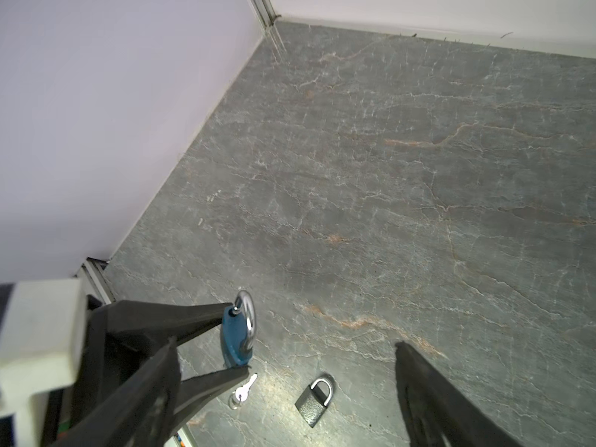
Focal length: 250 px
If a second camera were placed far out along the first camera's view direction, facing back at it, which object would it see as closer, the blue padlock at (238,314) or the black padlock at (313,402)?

the black padlock

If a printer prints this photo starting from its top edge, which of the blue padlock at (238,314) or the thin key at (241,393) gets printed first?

the blue padlock

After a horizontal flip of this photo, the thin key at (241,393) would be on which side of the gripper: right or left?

right

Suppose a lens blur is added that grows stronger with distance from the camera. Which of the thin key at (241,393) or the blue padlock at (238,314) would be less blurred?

the blue padlock

